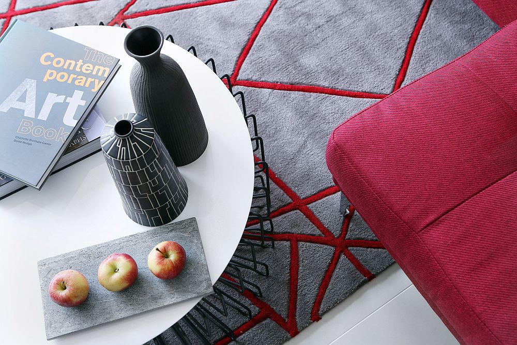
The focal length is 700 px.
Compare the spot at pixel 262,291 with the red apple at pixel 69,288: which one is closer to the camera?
That would be the red apple at pixel 69,288.
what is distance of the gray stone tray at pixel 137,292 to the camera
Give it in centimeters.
Its depth is about 121cm.
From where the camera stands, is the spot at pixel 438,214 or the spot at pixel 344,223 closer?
Should be the spot at pixel 438,214.
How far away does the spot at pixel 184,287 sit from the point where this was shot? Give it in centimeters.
Close to 122cm.
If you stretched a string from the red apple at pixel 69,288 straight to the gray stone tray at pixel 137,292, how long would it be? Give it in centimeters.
I get 11cm.
